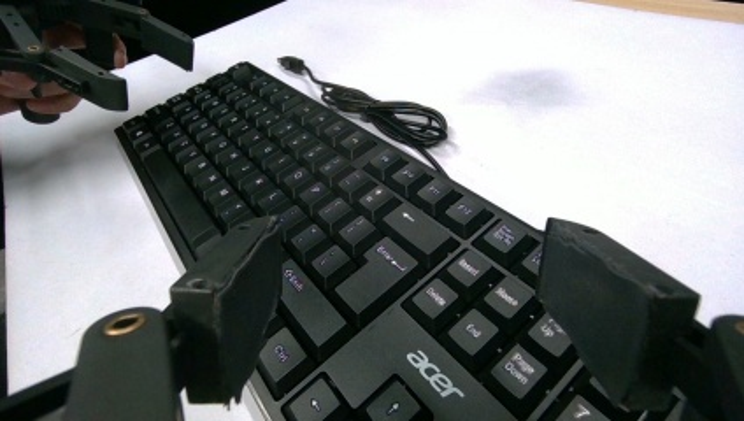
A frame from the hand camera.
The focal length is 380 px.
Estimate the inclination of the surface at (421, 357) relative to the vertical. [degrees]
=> 88
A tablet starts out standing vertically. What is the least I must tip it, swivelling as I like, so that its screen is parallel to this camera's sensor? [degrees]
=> 45
